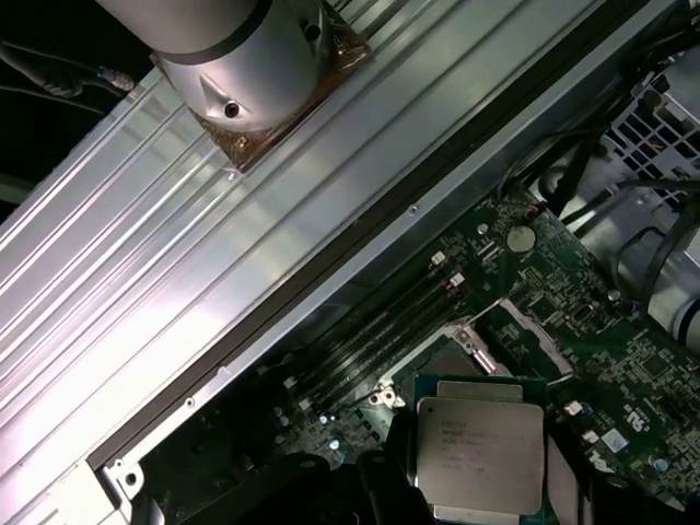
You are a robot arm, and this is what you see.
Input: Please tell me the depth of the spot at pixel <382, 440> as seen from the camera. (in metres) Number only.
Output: 0.328
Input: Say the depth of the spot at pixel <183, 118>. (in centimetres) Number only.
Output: 42.0
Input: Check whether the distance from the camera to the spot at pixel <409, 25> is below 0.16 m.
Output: no
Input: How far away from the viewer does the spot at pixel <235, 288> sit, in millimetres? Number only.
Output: 395
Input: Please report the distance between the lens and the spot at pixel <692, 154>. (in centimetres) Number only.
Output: 24.6
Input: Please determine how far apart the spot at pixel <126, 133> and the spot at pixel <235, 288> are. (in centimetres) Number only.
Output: 20.1
